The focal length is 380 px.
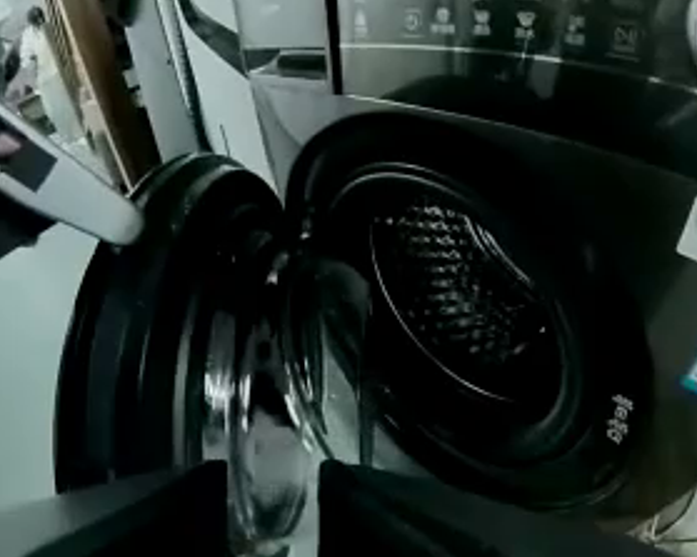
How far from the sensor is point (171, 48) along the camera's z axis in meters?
0.713

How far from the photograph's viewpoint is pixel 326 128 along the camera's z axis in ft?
1.229

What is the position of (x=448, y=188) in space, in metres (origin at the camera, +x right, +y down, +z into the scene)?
(0.082, -0.073, 0.307)

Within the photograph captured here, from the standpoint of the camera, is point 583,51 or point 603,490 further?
point 603,490

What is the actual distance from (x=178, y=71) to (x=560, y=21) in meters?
0.823

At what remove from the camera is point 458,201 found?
1.010ft

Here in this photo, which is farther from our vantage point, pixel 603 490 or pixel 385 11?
pixel 603 490

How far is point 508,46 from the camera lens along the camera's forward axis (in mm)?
201

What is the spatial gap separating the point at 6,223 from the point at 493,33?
0.312 meters

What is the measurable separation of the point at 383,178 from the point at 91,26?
1591 mm

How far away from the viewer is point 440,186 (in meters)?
0.313

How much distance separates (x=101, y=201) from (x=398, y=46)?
0.231 meters

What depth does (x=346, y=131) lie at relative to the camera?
35.5 cm

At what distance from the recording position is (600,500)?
0.300 m

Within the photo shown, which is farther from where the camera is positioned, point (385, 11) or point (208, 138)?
point (208, 138)

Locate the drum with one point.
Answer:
(460, 290)

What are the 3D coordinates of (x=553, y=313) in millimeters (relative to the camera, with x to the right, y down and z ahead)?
(159, 26, 283)

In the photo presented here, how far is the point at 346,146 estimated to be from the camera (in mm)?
369
